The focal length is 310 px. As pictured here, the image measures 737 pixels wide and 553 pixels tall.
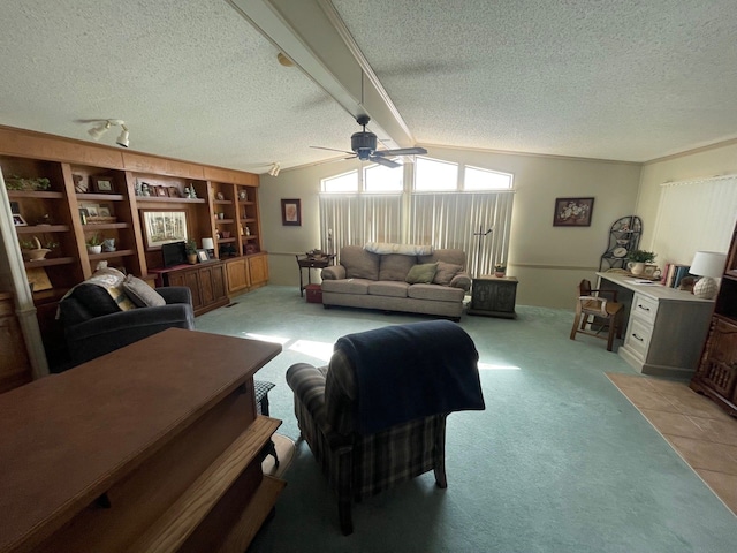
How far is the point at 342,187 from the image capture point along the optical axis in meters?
5.76

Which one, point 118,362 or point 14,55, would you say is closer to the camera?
point 118,362

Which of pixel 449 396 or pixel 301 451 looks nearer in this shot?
pixel 449 396

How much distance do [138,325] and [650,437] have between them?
4.12 meters

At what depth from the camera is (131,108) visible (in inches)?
99.4

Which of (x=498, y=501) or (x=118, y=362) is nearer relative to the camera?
(x=118, y=362)

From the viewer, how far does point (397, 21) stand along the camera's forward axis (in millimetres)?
1794

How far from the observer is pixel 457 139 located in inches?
178

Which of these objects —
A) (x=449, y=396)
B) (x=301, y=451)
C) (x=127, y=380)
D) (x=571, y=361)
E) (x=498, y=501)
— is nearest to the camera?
(x=127, y=380)

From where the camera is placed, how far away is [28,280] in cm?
289

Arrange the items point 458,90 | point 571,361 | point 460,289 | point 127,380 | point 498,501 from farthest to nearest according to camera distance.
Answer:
point 460,289 > point 571,361 > point 458,90 > point 498,501 > point 127,380

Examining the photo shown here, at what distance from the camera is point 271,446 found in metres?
1.53

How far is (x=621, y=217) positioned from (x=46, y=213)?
707 centimetres

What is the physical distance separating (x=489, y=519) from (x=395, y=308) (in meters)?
3.05

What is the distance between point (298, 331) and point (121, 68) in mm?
2867

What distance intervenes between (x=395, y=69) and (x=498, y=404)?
2795 millimetres

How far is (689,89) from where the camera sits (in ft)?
6.67

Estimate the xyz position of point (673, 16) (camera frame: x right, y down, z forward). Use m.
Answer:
(1.42, -1.21, 1.42)

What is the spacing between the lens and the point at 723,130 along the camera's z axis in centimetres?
266

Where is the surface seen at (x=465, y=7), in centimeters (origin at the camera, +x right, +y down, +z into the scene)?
(50, -139, 159)

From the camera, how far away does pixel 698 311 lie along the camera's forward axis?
271cm

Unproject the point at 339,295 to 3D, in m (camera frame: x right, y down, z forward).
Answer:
(-0.45, 0.29, 4.73)

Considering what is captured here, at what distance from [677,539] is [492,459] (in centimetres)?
84
